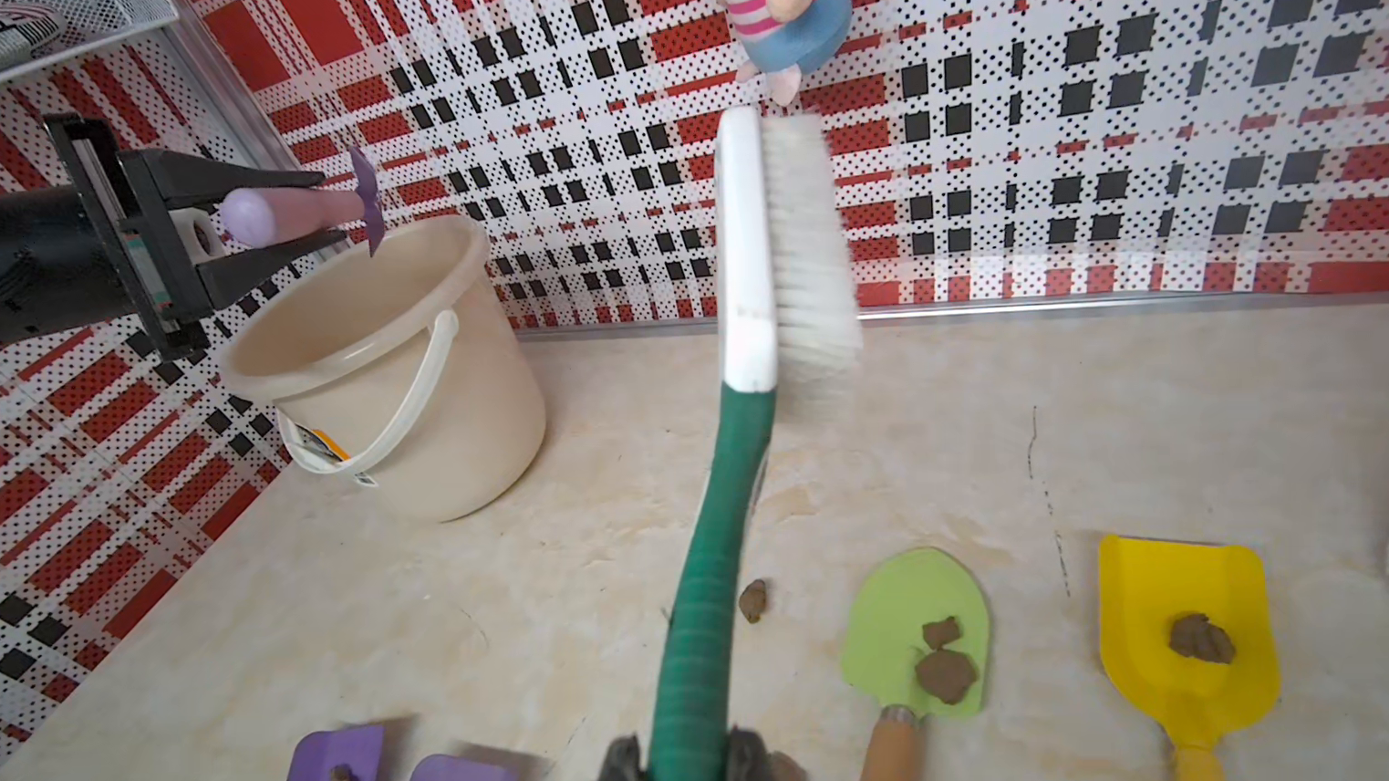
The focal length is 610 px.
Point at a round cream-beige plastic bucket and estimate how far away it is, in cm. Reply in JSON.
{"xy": [443, 411], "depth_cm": 45.9}
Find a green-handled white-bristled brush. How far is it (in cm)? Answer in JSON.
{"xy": [708, 514], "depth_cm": 10.5}
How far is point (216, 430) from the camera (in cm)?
68.5
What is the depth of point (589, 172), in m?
0.624
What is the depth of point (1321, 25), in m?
0.378
